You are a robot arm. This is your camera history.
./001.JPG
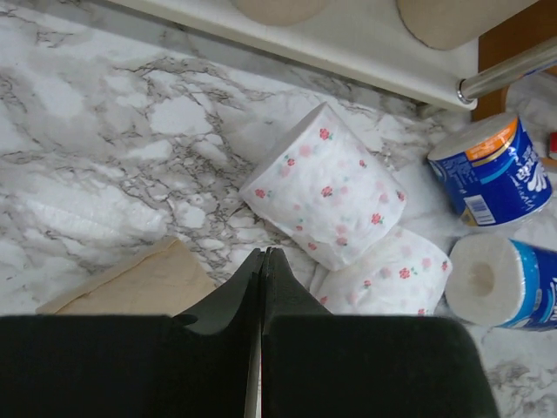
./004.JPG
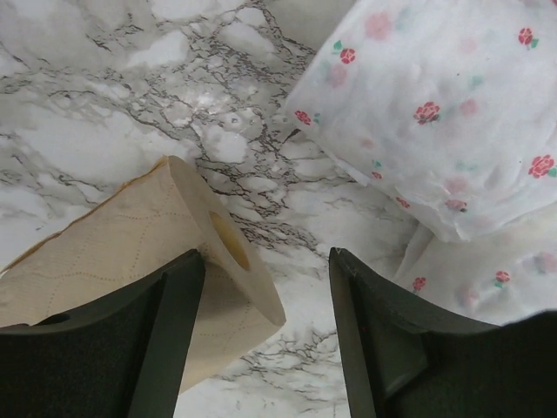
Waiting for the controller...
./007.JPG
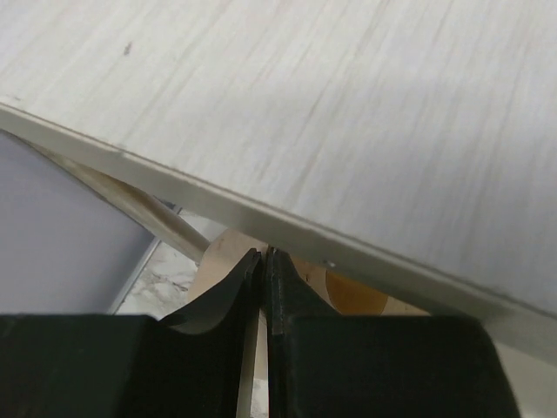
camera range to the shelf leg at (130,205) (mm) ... 223
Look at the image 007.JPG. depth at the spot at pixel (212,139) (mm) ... 80
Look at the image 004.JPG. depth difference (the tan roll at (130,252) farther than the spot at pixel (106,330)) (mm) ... 85
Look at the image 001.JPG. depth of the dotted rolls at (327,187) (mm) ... 278
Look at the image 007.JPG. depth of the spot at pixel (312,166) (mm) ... 74
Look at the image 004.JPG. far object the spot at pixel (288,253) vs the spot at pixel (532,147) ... spot at pixel (288,253)
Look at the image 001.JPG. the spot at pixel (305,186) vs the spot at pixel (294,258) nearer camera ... spot at pixel (305,186)
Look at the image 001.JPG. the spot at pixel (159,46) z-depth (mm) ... 329
